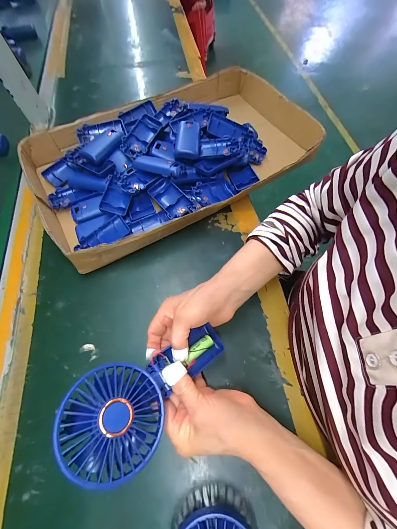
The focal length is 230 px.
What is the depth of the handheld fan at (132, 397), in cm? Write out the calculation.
Edge pixels: (206, 324), (95, 489)
True size ≈ 20.0 cm
Apparent size = sqrt((206 - 95)^2 + (489 - 324)^2) = 199 px
Depth = focal length * true size / apparent size = 230 * 20.0 / 199 = 23.1 cm
